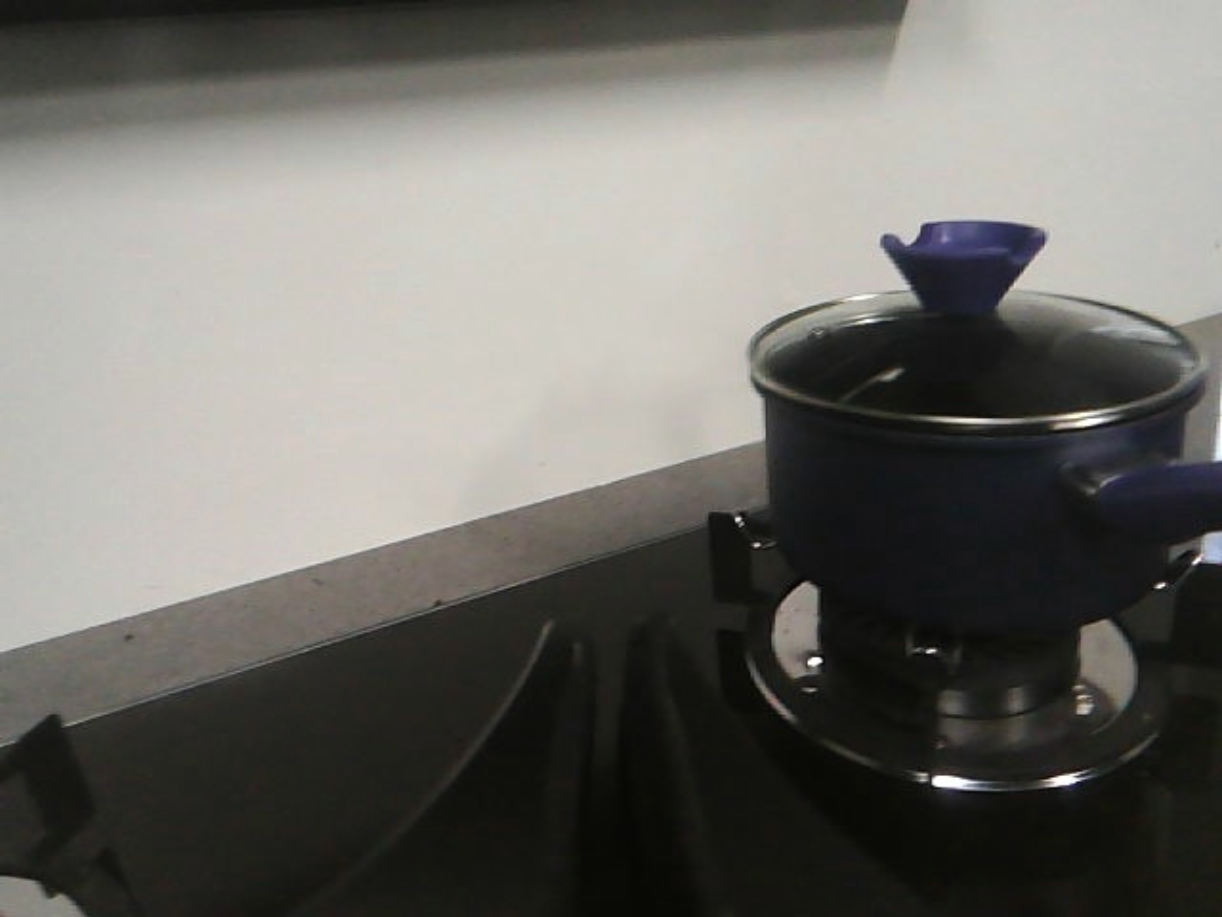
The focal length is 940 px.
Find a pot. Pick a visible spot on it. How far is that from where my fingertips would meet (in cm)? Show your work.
Where the fingertips would meet: pixel (609, 687), depth ≈ 11.6 cm
Pot: pixel (974, 444), depth ≈ 30.5 cm
Forward = object depth - fingertip depth = 30.5 - 11.6 = 18.9 cm
Right of the fingertips ≈ 11.7 cm
Down from the fingertips ≈ -2.5 cm
Distance = √(forward² + right² + down²) = √(18.9² + 11.7² + (-2.5)²) = 22.4 cm
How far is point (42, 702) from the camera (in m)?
0.467
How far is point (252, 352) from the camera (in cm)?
51.0
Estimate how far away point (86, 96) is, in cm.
44.5
